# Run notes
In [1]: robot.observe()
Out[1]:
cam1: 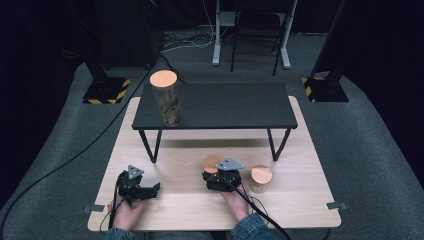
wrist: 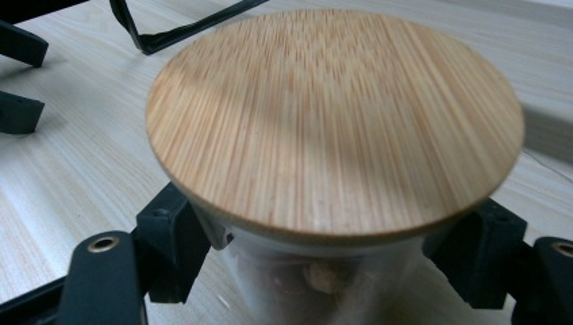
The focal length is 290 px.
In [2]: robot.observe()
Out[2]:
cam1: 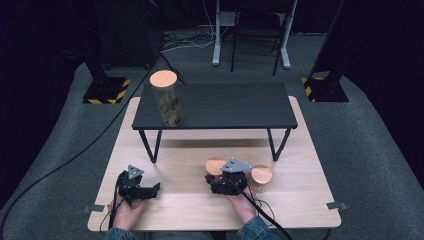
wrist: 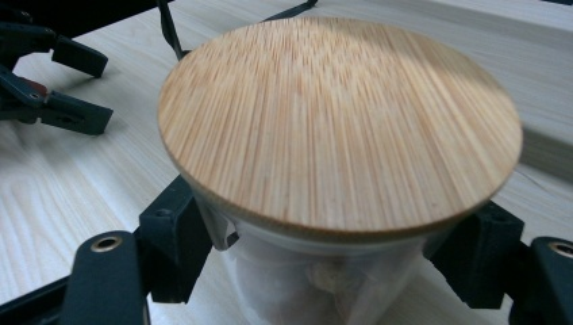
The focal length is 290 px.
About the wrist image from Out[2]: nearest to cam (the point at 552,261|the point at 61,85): The point at 552,261.
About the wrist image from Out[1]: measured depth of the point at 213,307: 11.2 cm.
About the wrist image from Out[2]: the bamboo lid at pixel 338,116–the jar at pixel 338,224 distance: 2.6 cm.
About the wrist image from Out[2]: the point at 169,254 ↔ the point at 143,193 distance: 13.7 cm.
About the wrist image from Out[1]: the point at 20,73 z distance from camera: 23.7 cm.
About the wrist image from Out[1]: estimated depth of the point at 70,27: 29.5 cm.
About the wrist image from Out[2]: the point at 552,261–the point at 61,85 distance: 36.5 cm.
